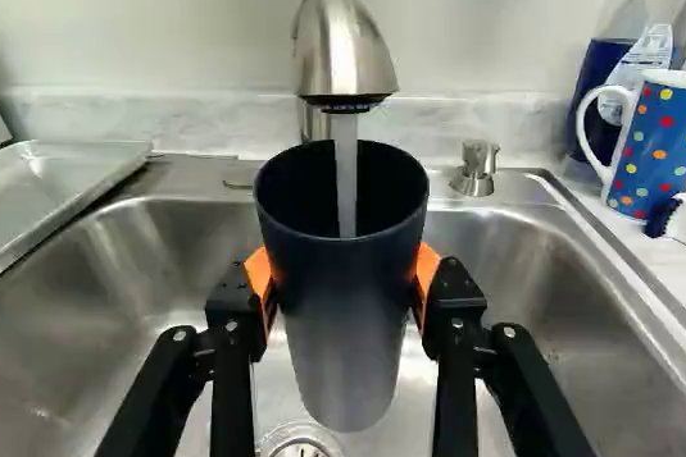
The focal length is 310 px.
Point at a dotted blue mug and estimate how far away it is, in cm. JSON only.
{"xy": [675, 142], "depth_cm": 27.9}
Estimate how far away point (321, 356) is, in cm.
14.2
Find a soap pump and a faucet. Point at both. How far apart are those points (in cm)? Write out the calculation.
Soap pump: pixel (477, 164), depth: about 36.1 cm
Faucet: pixel (341, 53), depth: about 13.8 cm
Difference in the image plane: about 16.3 cm
Depth difference = 36.1 - 13.8 = 22.3 cm
Straight-line distance = sqrt(difference in the image plane^2 + depth difference^2) = sqrt(16.3^2 + 22.3^2) = 27.6 cm
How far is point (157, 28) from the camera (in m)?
0.418
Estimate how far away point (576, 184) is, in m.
0.385
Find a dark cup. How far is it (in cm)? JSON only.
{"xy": [349, 347], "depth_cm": 13.6}
